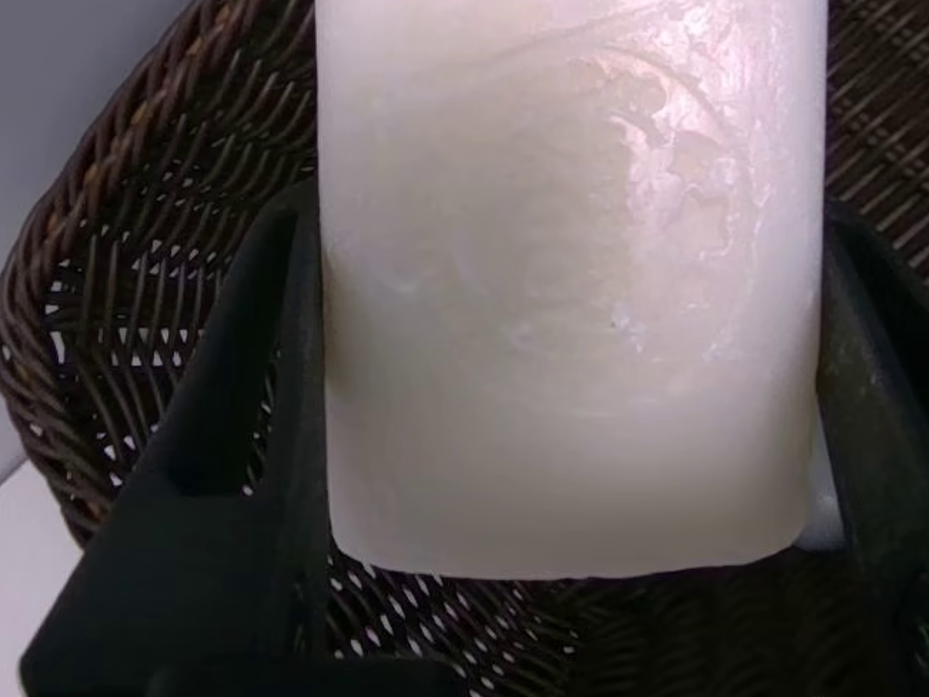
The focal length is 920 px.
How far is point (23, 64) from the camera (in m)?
0.229
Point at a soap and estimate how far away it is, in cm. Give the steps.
Location: (570, 14)
Edge pixels: (320, 213), (822, 213)
Size in the image = 822 - 320 = 502 px
Real size ≈ 6.3 cm
Depth = focal length * real size / size in the image = 920 * 6.3 / 502 = 11.5 cm
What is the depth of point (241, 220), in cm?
24.2
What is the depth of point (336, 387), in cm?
11.7
